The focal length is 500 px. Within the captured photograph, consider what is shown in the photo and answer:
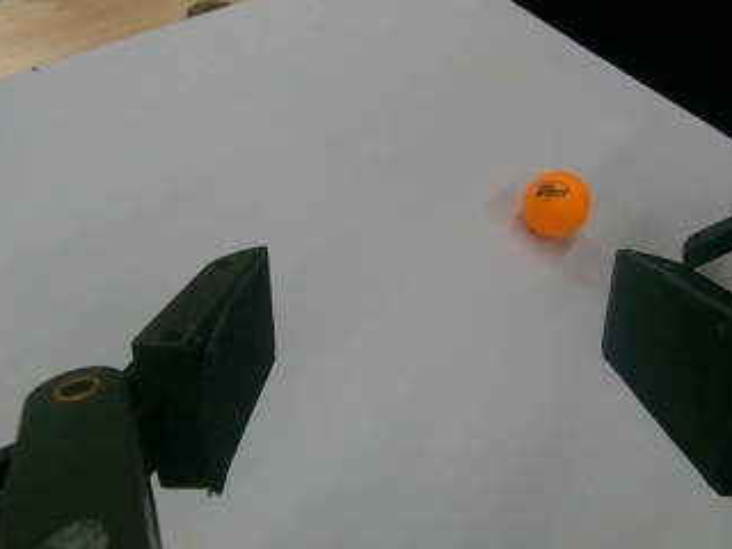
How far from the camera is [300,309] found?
9.74 inches

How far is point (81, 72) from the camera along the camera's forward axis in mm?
306

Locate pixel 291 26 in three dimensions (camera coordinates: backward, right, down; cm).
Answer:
(-37.8, -5.6, -18.8)

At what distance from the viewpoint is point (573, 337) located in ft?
0.892

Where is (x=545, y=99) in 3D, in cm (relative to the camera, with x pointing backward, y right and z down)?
(-39.6, 14.6, -14.2)

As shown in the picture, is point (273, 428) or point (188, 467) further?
point (273, 428)

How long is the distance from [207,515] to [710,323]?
184mm

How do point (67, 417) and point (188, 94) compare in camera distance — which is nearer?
point (67, 417)

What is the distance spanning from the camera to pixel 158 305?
0.234 metres

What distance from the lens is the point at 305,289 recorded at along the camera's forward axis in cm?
25.4

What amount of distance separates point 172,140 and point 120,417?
0.856 ft

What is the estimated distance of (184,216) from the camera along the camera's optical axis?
0.264 m

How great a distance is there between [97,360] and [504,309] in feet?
0.657

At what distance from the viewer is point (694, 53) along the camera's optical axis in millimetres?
540

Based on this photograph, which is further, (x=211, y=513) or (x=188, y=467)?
(x=211, y=513)

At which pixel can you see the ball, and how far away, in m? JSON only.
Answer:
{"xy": [557, 204], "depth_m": 0.282}

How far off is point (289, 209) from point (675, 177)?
30.3 cm

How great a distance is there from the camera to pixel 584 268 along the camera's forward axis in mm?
303
